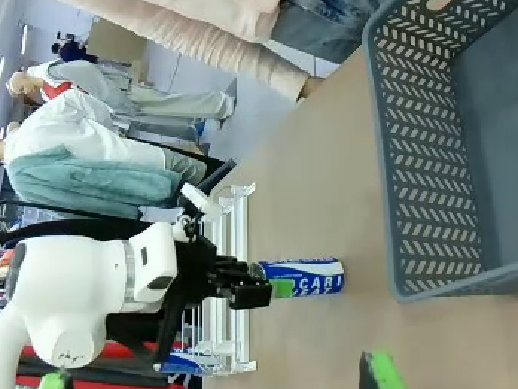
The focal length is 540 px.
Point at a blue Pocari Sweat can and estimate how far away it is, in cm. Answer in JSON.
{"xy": [317, 276], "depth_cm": 72.4}
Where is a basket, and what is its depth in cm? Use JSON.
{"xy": [517, 166], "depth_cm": 48.6}
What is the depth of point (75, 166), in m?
1.876
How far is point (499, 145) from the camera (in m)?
0.512
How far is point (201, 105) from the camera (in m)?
2.981
